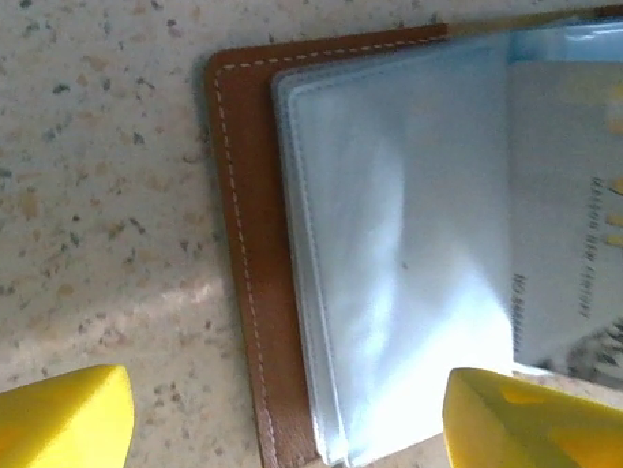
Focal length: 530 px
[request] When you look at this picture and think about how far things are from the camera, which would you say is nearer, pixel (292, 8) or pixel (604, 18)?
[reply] Pixel (292, 8)
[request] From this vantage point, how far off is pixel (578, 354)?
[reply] Around 144 mm
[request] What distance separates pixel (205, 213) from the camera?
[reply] Around 115 mm
